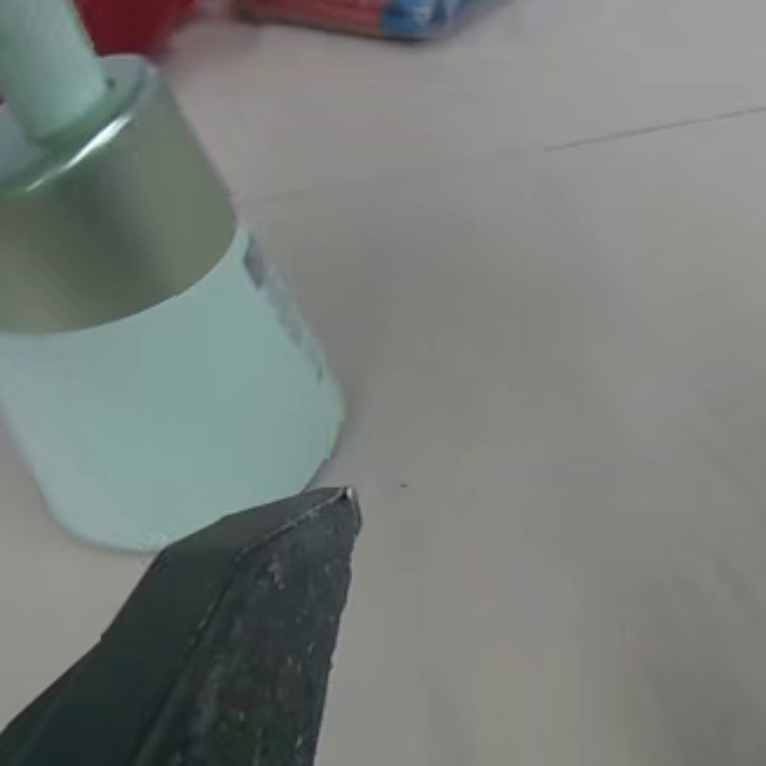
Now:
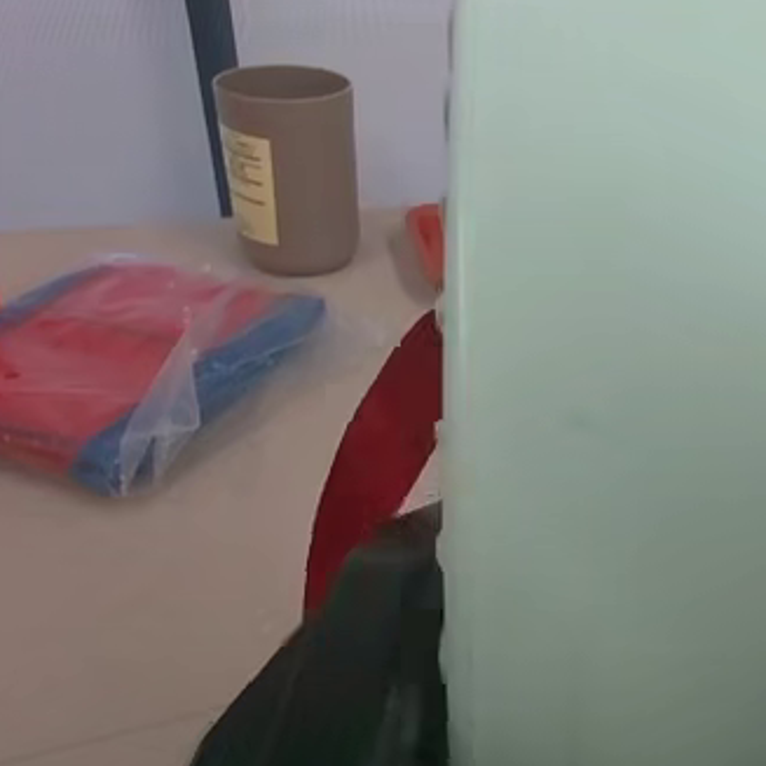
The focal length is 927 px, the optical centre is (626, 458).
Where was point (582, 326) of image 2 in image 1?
out of view
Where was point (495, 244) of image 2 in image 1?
out of view
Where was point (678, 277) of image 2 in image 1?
out of view
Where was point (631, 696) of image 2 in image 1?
out of view
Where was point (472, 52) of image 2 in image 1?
out of view
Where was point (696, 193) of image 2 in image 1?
out of view
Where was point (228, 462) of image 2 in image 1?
[502, 19]
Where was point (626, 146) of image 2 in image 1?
out of view
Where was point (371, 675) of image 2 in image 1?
on the gripper
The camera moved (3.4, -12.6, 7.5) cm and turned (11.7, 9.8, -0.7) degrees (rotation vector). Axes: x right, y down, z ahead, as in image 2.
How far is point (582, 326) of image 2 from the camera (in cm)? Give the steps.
In image 1: out of view, so can't triangulate
Estimated depth ≈ 6.1 cm
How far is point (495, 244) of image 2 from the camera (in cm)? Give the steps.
In image 1: out of view, so can't triangulate
Estimated depth ≈ 6.1 cm
